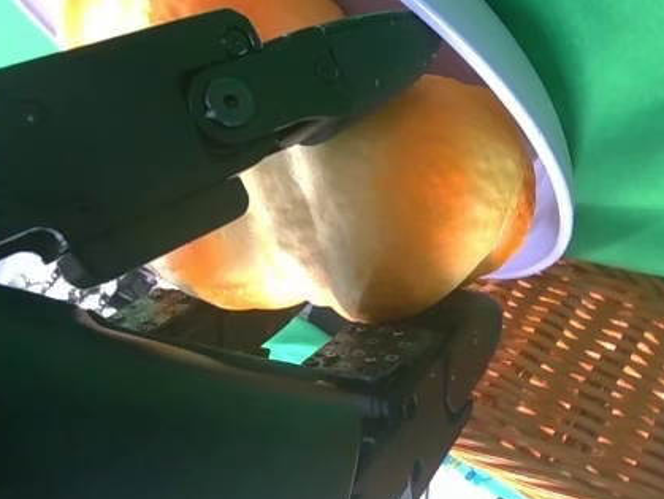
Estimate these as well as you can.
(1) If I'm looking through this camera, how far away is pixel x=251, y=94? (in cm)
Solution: 8.3 centimeters
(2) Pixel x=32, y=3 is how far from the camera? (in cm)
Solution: 20.7 centimeters
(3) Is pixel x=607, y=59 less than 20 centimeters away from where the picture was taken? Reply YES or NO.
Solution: YES
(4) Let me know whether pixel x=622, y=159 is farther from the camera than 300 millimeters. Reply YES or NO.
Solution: NO
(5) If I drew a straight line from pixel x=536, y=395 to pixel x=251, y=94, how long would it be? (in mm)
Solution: 145 millimeters
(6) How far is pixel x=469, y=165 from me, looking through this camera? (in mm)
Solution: 106 millimeters
